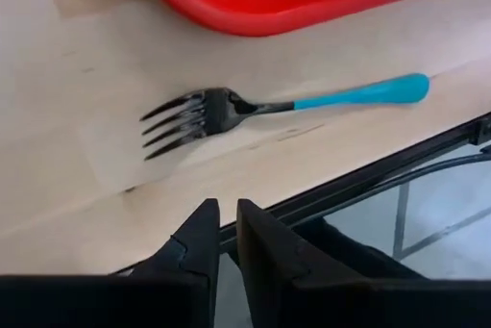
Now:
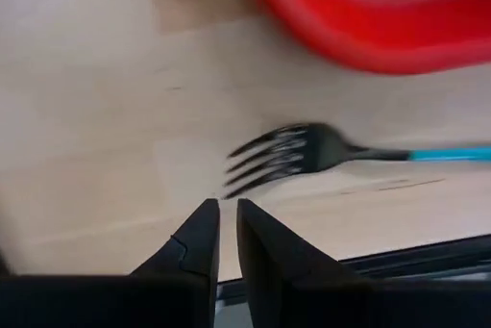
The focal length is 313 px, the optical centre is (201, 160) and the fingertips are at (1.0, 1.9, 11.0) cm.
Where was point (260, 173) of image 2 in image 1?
[175, 138]
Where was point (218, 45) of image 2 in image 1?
[117, 27]
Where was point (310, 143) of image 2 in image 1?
[213, 107]
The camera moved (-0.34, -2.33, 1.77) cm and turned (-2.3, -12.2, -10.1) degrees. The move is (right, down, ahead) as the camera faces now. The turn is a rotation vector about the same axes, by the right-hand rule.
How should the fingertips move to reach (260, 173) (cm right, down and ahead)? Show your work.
Match in image 1: (175, 138)
Lens distortion: small
Without the rotation = (175, 138) rotated by (2.3, 12.2, 10.1) degrees = (247, 127)
Shift in y = 127 - 173 = -46 px
Pixels from centre = 127 - 160 = -33 px
Depth = (focal length * move down - pixels from centre * move ahead) / shift = (313 * (-2.33) - (-33) * 1.77) / (-46) = (-729.29 - (-58.41)) / (-46) = -670.88 / (-46) = 14.6 cm
Right of the camera = (x - centre x) * depth / focal length = (260 - 201) * 14.6 / 313 = 2.8 cm
Down from the camera = (y - centre y) * depth / focal length = (173 - 160) * 14.6 / 313 = 0.6 cm
From the fingertips = (right, down, depth) - fingertips = (2.8, 0.6, 14.6) - (1.0, 1.9, 11.0) = (1.8, -1.3, 3.6) cm
Would the fingertips close on that exact spot? no
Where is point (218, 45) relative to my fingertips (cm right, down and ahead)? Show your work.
Match in image 1: (117, 27)
Lens distortion: small
Without the rotation = (117, 27) rotated by (2.3, 12.2, 10.1) degrees = (210, 9)
Shift in y = 9 - 45 = -36 px
Pixels from centre = 9 - 160 = -151 px
Depth = (focal length * move down - pixels from centre * move ahead) / shift = (313 * (-2.33) - (-151) * 1.77) / (-36) = (-729.29 - (-267.27)) / (-36) = -462.02 / (-36) = 12.8 cm
Right of the camera = (x - centre x) * depth / focal length = (218 - 201) * 12.8 / 313 = 0.7 cm
Down from the camera = (y - centre y) * depth / focal length = (45 - 160) * 12.8 / 313 = -4.7 cm
From the fingertips = (right, down, depth) - fingertips = (0.7, -4.7, 12.8) - (1.0, 1.9, 11.0) = (-0.3, -6.6, 1.8) cm
Would the fingertips close on that exact spot? no
